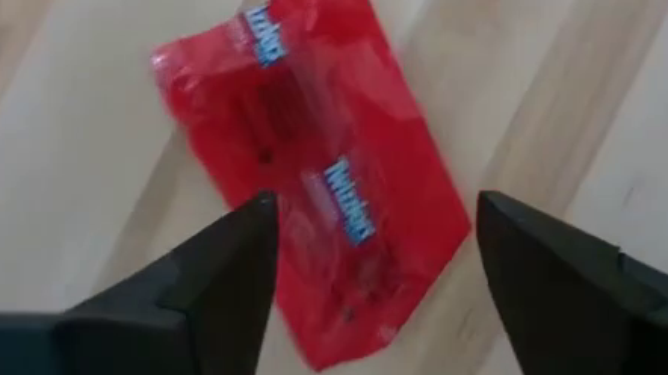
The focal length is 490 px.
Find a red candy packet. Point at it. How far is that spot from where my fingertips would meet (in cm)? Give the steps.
Where the fingertips would meet: pixel (380, 211), depth ≈ 11.0 cm
Red candy packet: pixel (286, 89), depth ≈ 13.5 cm
Forward = object depth - fingertip depth = 13.5 - 11.0 = 2.5 cm
Right of the fingertips ≈ -2.4 cm
Down from the fingertips ≈ -2.9 cm
Straight-line distance = √(forward² + right² + down²) = √(2.5² + (-2.4)² + (-2.9)²) = 4.5 cm
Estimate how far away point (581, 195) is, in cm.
16.3
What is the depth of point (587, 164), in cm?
16.2
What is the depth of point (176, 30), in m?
0.135
